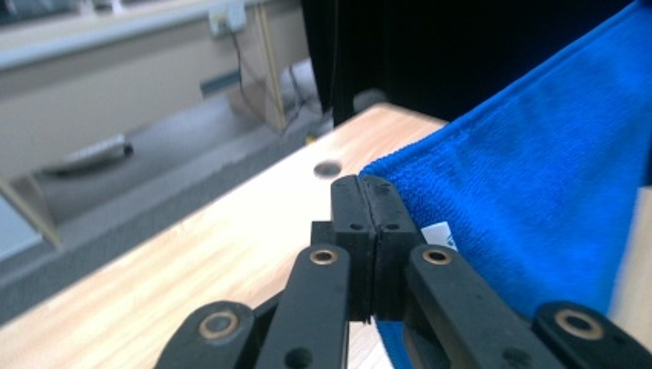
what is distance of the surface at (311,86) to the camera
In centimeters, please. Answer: About 219.3 cm from the camera.
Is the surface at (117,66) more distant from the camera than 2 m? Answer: no
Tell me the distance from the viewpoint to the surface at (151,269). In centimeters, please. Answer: The depth is 44.1 cm.
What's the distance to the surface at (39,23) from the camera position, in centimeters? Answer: It's 119.7 cm away.
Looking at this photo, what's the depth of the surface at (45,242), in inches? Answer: It's roughly 50.4 in from the lens.
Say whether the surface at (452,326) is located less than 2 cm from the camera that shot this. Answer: no
